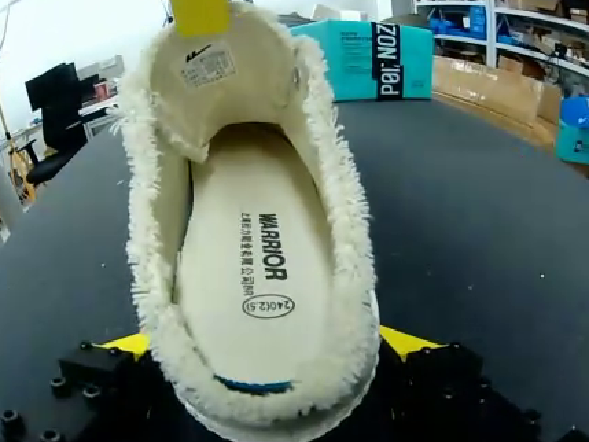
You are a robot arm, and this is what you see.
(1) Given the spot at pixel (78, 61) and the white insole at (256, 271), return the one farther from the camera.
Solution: spot at pixel (78, 61)
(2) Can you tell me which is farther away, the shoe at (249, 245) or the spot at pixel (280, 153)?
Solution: spot at pixel (280, 153)
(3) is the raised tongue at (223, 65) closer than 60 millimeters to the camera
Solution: Nope.
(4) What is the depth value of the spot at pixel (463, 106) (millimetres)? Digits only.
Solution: 731
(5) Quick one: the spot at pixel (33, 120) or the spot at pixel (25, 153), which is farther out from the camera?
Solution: spot at pixel (33, 120)
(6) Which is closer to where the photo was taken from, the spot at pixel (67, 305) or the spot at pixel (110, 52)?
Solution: spot at pixel (67, 305)
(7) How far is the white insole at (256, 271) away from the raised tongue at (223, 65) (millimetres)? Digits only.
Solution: 94
